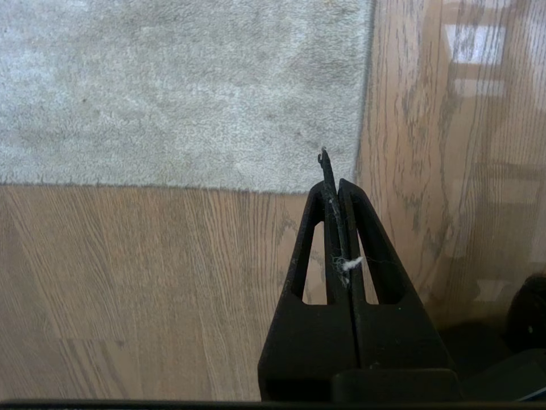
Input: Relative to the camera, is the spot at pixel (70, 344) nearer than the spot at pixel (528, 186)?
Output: No.
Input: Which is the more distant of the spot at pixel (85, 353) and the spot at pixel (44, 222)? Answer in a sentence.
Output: Ranking the spot at pixel (85, 353) and the spot at pixel (44, 222) by depth, the farther comes out as the spot at pixel (85, 353).
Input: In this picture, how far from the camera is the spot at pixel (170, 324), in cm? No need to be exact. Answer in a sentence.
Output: The spot at pixel (170, 324) has a depth from the camera of 62 centimetres.
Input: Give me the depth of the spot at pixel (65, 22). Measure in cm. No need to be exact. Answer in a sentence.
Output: The range from the camera to the spot at pixel (65, 22) is 44 centimetres.
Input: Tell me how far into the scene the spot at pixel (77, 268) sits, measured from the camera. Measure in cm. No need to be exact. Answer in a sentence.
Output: The distance between the camera and the spot at pixel (77, 268) comes out to 60 centimetres.
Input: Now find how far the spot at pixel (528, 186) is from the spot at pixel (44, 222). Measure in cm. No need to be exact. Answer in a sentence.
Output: Measured point to point, the spot at pixel (44, 222) and the spot at pixel (528, 186) are 68 centimetres apart.
